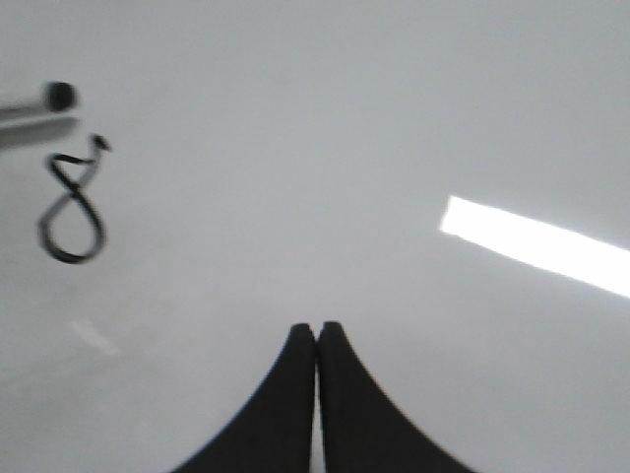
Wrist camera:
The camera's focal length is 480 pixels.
**How far back from the lens is the spot at column 105, row 279?**
~21.3cm.

**Is the gap between the camera and the spot at column 533, row 367 smaller than 30cm?**
Yes.

**What's the depth of the spot at column 201, row 55 in this frame?**
~26.2cm.

**Along the viewing direction, how far away is the spot at column 46, row 450?**
~18.3cm.

**What's the range from the camera to the spot at column 510, row 318?**
~17.2cm.

**How far is the spot at column 11, row 180 from where the picture was taken?**
~25.1cm.

**depth from camera for the spot at column 374, row 399**
~7.7cm.

**distance the spot at column 201, row 55 and the spot at column 105, row 279**
~12.9cm.

